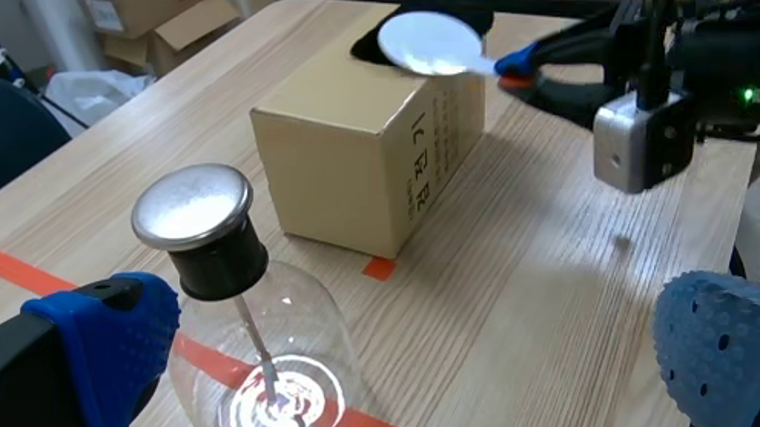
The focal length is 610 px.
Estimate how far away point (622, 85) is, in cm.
33.3
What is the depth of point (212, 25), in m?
2.149
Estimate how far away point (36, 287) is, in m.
0.450
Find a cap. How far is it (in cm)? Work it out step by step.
Position in the image: (191, 215)
Endpoints: (165, 177), (256, 281)
Apparent size = sqrt((256 - 165)^2 + (281 - 177)^2) = 138 px
Physical size: about 5.7 cm
Depth = focal length * physical size / apparent size = 610 * 5.7 / 138 = 25.2 cm
